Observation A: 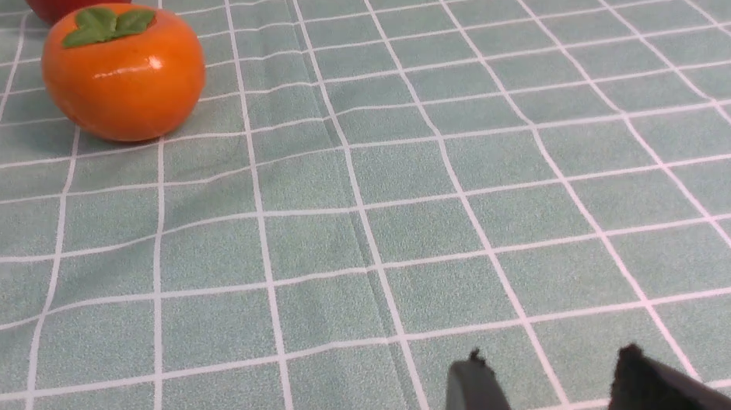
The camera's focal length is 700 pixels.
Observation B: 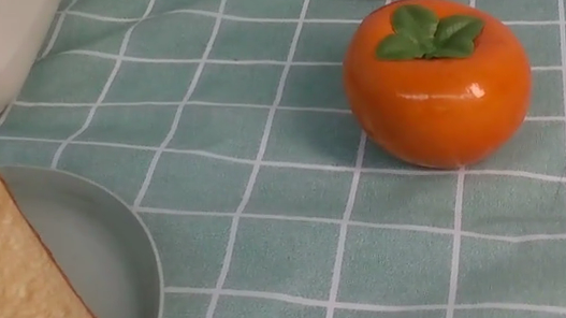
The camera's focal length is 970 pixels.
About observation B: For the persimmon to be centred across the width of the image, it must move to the left.
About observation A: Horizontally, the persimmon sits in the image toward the left.
